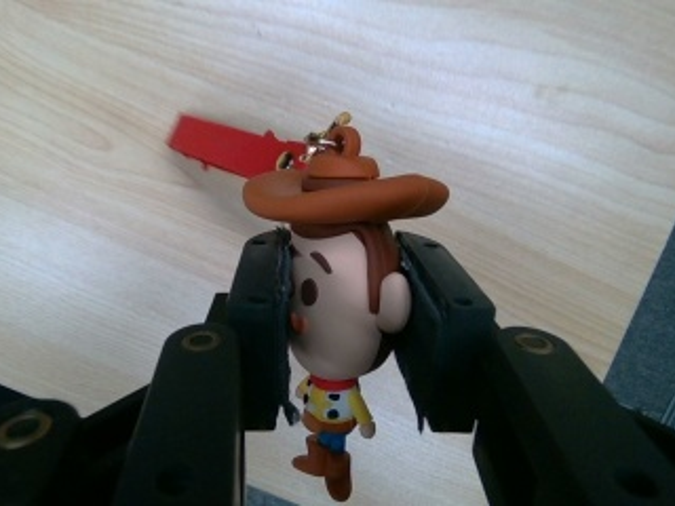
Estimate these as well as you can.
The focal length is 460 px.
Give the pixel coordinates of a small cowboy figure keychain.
<336, 317>
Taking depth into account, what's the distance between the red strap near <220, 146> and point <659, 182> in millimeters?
Approx. 218 millimetres
